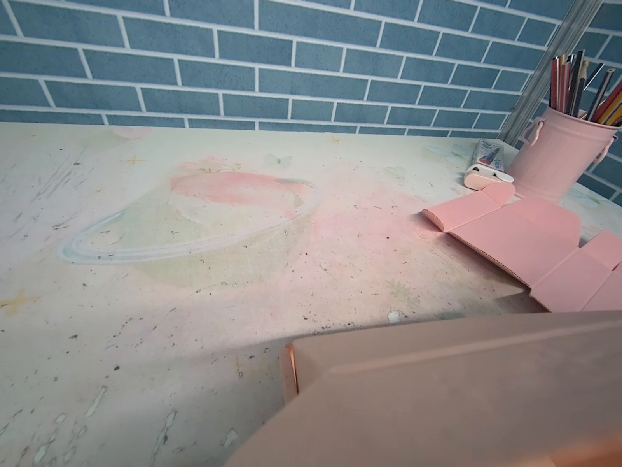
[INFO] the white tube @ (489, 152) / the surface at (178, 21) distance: 59.6 centimeters
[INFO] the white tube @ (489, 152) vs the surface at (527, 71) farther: the surface at (527, 71)
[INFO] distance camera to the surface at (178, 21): 41.8 centimeters
